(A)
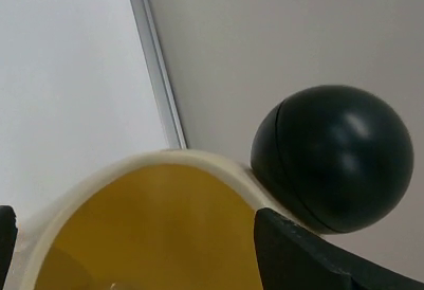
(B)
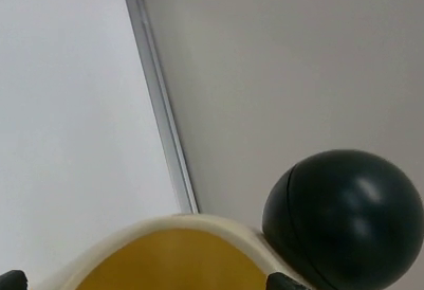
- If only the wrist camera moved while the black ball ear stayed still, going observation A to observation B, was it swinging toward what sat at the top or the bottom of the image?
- The top
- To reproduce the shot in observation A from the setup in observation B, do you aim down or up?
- Down
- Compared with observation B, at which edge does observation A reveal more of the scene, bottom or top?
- Bottom
